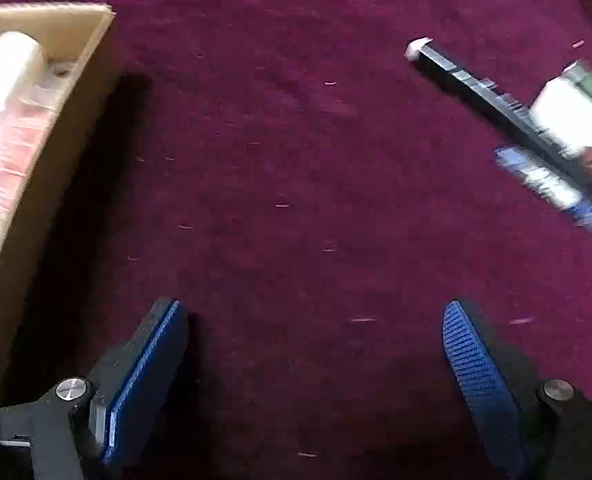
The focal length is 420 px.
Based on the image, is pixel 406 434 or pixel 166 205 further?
pixel 166 205

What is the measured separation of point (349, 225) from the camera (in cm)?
14.9

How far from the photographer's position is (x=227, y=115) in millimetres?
168

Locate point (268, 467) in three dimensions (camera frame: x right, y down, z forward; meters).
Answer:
(-0.008, 0.064, 0.105)

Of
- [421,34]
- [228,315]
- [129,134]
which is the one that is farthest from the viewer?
[421,34]

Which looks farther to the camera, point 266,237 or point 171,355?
point 266,237

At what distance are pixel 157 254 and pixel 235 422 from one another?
59 millimetres

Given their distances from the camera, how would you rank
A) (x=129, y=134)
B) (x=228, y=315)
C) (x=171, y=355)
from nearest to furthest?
(x=171, y=355), (x=228, y=315), (x=129, y=134)

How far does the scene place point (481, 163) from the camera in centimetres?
17.4

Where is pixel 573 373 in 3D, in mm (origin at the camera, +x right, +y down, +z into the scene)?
(102, 53, 127)

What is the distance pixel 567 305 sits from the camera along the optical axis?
0.141m

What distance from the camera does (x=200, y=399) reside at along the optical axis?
4.42 inches

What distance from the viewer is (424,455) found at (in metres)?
0.110

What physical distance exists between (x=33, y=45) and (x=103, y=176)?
75 mm

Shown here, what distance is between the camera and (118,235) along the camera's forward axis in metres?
0.134

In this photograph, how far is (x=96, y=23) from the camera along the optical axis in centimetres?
14.4

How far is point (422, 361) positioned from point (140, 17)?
0.218 m

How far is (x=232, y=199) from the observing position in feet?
0.484

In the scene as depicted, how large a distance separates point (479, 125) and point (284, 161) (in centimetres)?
10.2

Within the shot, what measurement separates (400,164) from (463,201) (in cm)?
3.0

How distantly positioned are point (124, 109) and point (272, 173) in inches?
2.83

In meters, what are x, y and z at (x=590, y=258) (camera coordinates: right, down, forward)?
(0.131, 0.012, 0.154)

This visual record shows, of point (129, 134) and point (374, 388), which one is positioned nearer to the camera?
point (374, 388)
